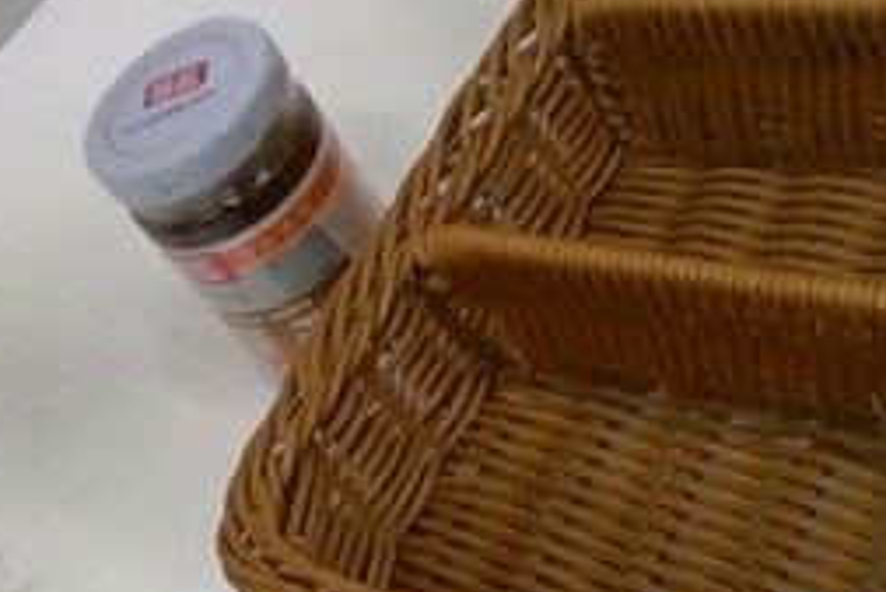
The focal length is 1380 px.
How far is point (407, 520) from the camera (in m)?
0.36
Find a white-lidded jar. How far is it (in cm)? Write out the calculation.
Pixel: (208, 141)
Edges: (166, 251), (322, 115)
Size in pixels = √((322 - 166)² + (251 - 115)²) = 207 px
True size ≈ 5.8 cm
Distance from the camera = focal length · true size / size in pixels = 1380 · 5.8 / 207 = 38.7 cm
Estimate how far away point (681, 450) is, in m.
0.34
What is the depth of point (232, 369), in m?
0.45
